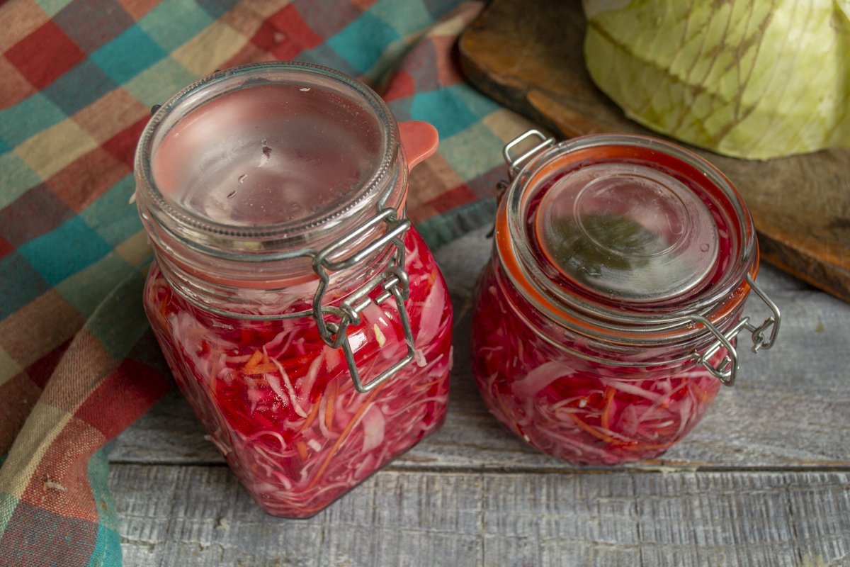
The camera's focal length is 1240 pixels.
Prompt: At what distance from the camera does the glass lid at pixel 625,237 appear in centimeters?
Response: 48.1

Prompt: How long is the glass jar at pixel 295,277 please in centimeters?
Response: 16.3

Prompt: To grasp the metal wire clasp at pixel 360,297, what opening width is needed in centimeters?
Response: 3.2

Prompt: What would you say the width of the glass lid at pixel 625,237 is in centimeters?
Response: 10.2

Prompt: check: width of the glass jar at pixel 295,277 < 20 cm? Reply YES or NO.
Response: YES.

Prompt: Please estimate how far the glass lid at pixel 625,237 lies from the metal wire clasp at pixel 360,297. (in centimeters)
Response: 10.9

Prompt: Compute the depth of the glass jar at pixel 295,277 in camera coordinates. (in centimeters)
Response: 43.0

